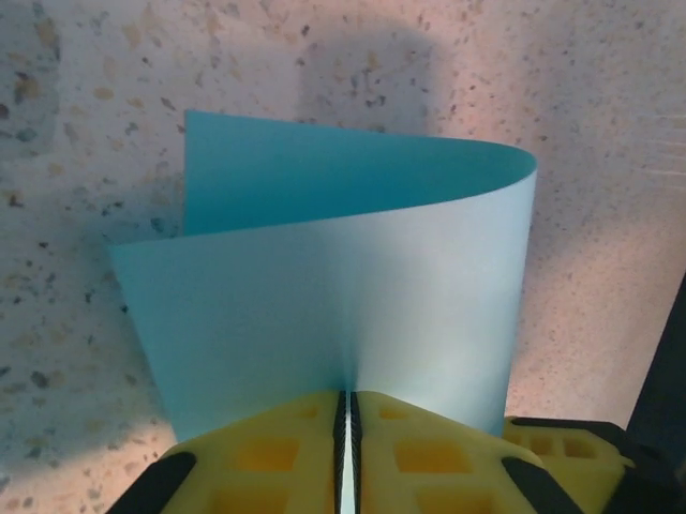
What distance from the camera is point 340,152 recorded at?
10.0 centimetres

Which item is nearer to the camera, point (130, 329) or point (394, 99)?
point (130, 329)

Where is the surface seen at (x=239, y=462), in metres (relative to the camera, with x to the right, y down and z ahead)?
(-0.017, 0.033, 0.067)

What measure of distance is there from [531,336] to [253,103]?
0.199 meters

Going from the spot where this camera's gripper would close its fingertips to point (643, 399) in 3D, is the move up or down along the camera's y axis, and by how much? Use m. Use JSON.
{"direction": "down", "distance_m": 0.163}

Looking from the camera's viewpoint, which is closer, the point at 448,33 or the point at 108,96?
the point at 108,96

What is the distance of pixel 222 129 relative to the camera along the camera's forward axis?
8.1 centimetres

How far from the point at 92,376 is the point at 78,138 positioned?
4.4cm

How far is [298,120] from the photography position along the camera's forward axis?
3.62 inches

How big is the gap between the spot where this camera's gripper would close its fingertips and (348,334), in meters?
0.017

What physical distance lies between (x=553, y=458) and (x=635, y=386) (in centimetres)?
47.7

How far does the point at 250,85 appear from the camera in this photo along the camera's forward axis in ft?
0.270

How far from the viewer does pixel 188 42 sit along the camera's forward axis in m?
0.073

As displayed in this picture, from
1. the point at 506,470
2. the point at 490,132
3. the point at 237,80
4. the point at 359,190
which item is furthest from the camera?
the point at 490,132

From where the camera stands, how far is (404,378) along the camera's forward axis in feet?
0.314

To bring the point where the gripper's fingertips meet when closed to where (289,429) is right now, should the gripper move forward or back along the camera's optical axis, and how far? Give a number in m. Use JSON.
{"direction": "back", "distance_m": 0.022}

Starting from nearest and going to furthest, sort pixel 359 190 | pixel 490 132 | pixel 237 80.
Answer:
pixel 237 80 < pixel 359 190 < pixel 490 132

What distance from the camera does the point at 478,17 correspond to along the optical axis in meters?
0.121

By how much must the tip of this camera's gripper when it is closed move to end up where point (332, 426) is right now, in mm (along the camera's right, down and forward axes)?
(-3, -4, -20)

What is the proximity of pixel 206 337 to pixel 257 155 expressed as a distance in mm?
40

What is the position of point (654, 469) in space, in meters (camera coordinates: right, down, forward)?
(0.101, 0.069, 0.134)

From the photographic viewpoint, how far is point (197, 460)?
2.44 inches

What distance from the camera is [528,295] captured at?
205 millimetres

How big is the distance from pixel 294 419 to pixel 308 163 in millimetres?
55

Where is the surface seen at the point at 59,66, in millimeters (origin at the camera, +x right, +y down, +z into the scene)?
(-43, -29, 62)

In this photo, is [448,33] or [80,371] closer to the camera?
[80,371]

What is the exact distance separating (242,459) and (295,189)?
0.056m
